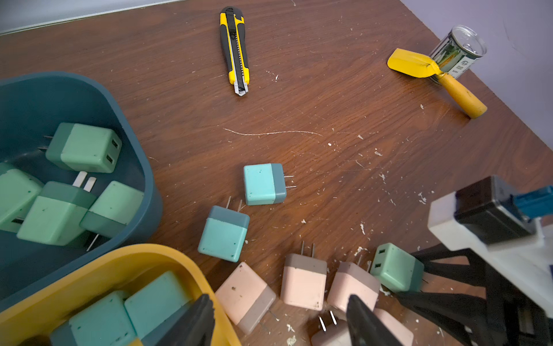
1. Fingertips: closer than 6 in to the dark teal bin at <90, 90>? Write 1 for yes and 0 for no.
0
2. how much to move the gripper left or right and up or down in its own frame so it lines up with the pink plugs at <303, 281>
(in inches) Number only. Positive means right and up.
(+1.0, -2.9)
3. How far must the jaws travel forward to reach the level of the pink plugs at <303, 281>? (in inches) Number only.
2.7
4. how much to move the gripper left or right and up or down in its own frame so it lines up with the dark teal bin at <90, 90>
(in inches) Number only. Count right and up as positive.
(-6.7, +3.2)
